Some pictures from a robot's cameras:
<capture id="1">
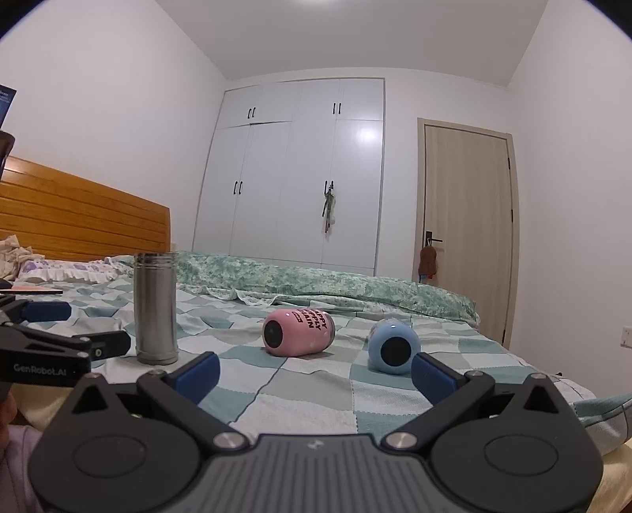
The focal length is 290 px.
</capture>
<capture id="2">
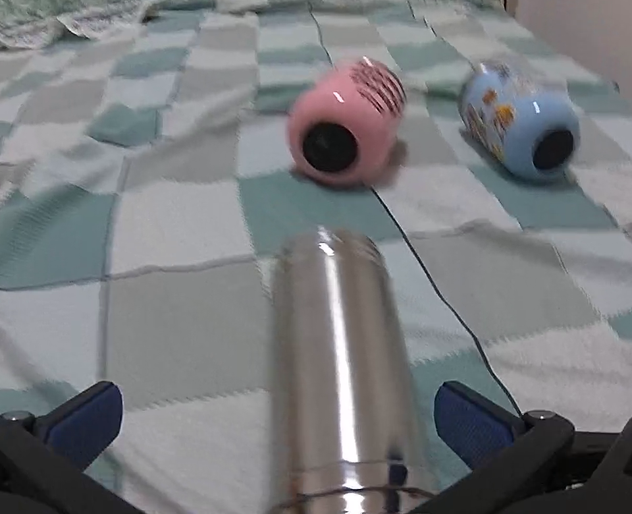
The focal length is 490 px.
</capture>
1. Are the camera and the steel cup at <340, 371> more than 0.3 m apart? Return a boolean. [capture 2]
False
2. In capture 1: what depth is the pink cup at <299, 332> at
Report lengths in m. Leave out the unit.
0.46
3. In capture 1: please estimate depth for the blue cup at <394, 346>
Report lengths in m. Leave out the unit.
0.42
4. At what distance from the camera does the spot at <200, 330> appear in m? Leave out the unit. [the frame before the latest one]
0.56
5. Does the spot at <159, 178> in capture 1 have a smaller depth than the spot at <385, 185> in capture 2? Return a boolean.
False
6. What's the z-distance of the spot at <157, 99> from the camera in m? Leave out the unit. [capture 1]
1.80
